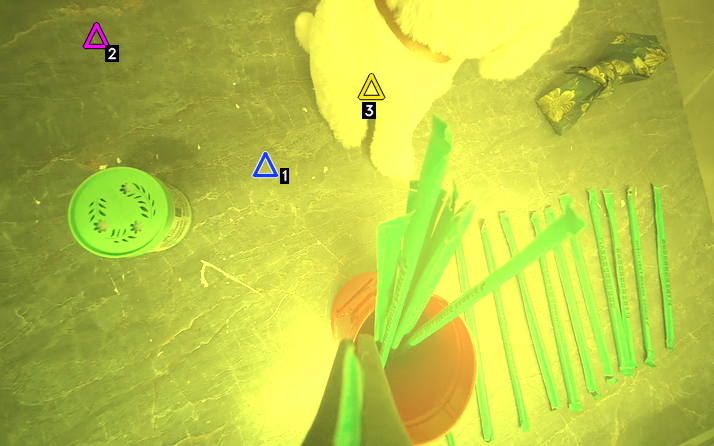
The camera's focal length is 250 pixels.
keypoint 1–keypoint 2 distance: 20.3 centimeters
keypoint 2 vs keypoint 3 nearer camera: keypoint 3
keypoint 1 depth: 27.0 centimeters
